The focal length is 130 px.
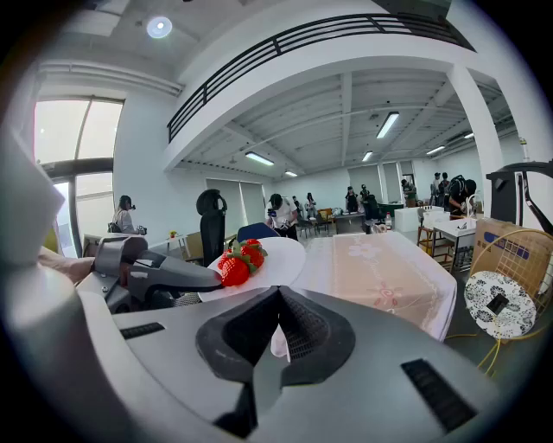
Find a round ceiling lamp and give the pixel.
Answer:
[158, 26]

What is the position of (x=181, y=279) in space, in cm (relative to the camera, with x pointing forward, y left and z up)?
(11.7, 10.8, -6.3)

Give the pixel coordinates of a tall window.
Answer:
[73, 147]

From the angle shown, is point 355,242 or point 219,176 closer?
point 355,242

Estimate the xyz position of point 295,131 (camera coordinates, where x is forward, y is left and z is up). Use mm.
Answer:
(2726, -377, 2134)

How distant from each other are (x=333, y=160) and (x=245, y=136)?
3.740m

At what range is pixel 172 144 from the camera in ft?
6.811

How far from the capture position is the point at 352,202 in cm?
396.9

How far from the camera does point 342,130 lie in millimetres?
2639

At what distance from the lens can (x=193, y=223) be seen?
3.119 meters

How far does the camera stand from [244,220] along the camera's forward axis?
16.021 feet

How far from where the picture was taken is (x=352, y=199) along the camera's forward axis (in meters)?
3.966

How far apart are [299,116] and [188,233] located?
3700 millimetres

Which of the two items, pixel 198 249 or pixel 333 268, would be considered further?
pixel 198 249

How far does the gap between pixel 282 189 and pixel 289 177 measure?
58.1 centimetres

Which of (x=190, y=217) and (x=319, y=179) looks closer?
(x=190, y=217)

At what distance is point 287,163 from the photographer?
14.959ft

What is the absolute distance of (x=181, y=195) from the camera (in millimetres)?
2835

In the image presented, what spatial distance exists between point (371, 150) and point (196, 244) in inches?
230.91
